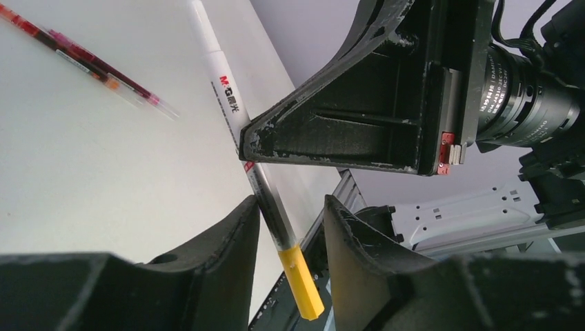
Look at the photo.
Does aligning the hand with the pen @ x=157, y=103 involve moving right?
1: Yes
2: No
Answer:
2
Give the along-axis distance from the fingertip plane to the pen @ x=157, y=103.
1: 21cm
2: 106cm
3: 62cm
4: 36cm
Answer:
1
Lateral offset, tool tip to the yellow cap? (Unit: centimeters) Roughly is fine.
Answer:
Right 1cm.
